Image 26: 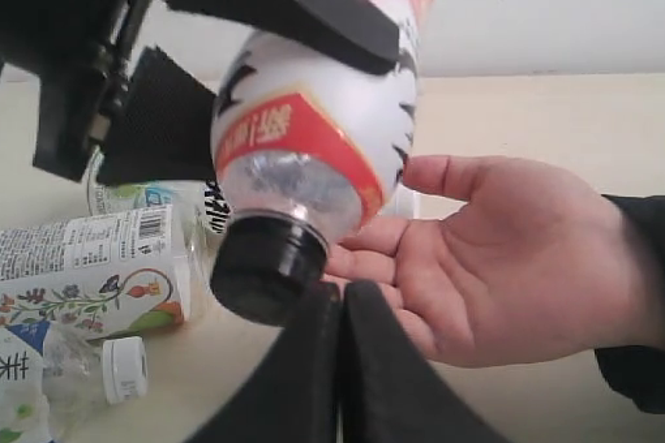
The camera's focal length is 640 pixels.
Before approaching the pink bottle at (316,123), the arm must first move 4 millimeters left and 23 millimeters up.
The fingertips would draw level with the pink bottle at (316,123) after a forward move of 50 millimeters.
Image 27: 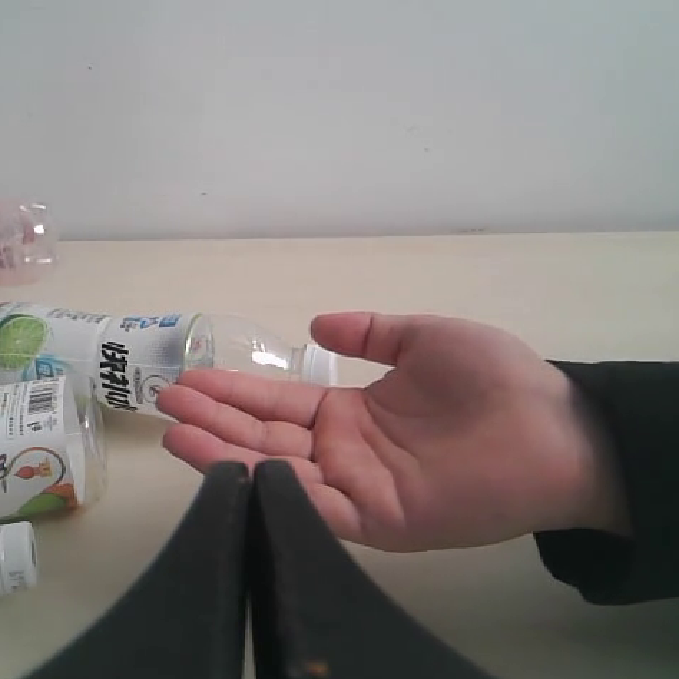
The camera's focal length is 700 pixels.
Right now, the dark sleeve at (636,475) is 152 millimeters from the gripper tips.
